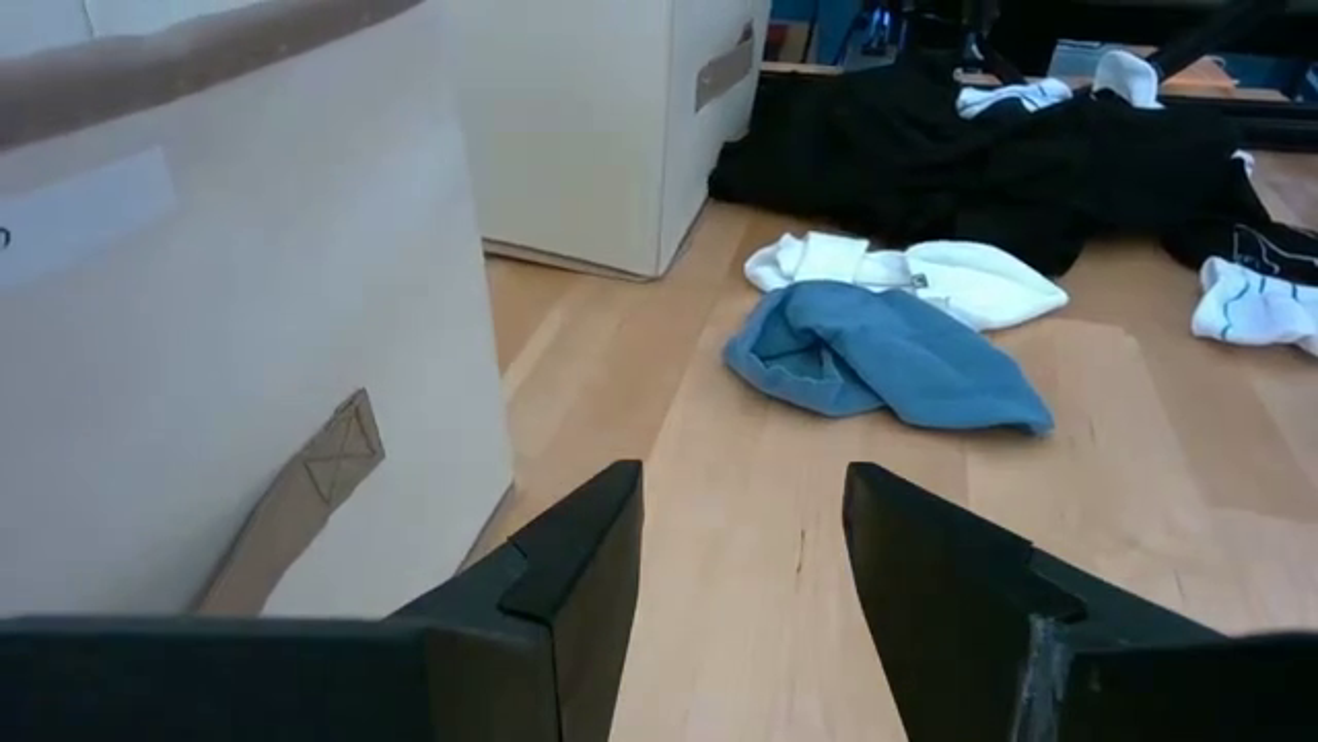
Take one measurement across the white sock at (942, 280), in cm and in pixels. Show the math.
Physical span ≈ 18.4 cm
Endpoints: (762, 247), (1066, 303)
Span in pixels = √((1066 − 762)² + (303 − 247)²) = 309 px
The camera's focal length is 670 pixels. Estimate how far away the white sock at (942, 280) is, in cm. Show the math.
Depth = focal length × physical span ÷ span in pixels = 670 × 18.4 ÷ 309 = 39.9 cm
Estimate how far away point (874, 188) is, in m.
0.463
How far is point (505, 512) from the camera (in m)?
0.291
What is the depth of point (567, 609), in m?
0.063
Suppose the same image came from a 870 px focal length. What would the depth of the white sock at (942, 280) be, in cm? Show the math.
Depth = focal length × physical span ÷ span in pixels = 870 × 18.4 ÷ 309 = 51.8 cm
